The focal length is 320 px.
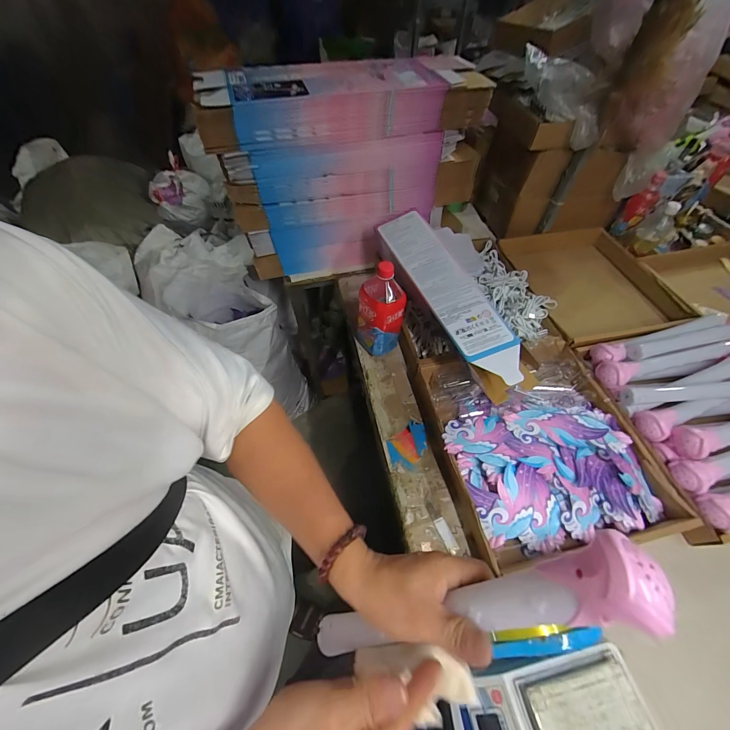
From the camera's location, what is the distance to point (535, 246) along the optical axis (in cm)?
95.1

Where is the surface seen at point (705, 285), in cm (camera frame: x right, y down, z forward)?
(103.8, -24.2, 96.2)

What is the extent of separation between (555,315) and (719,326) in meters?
0.323

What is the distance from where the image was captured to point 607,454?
21.31 inches

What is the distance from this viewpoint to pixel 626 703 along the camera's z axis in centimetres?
36.1

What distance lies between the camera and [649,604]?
17.2 centimetres

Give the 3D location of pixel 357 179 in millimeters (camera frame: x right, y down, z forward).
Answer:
(-16, -424, 721)

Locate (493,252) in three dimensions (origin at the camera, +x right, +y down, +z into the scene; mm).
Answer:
(360, -317, 889)

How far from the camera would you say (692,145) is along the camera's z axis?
0.951 metres

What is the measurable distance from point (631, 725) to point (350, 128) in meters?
0.987

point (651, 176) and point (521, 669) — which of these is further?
point (651, 176)

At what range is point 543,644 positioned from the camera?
0.377 metres

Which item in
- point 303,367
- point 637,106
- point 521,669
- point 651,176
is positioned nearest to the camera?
point 521,669

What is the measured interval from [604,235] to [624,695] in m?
1.067

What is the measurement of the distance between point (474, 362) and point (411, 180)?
51.1cm

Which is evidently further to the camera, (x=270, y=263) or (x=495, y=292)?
(x=270, y=263)

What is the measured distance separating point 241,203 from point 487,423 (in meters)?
0.703

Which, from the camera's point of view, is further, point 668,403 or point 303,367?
point 303,367

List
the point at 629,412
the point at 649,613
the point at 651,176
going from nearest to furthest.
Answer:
1. the point at 649,613
2. the point at 629,412
3. the point at 651,176

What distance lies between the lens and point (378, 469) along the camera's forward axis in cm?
138.5

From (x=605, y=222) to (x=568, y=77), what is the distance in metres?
0.456

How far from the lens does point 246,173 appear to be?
2.118 ft

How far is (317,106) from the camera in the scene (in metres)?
0.592
